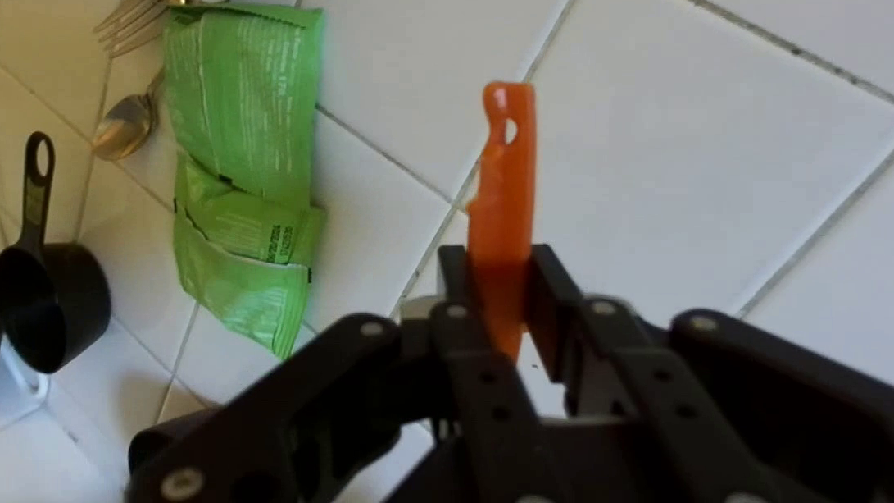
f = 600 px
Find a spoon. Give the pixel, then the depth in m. (124, 128), 0.35 meters
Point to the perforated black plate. not in frame
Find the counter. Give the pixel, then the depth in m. (681, 118), 0.21 meters
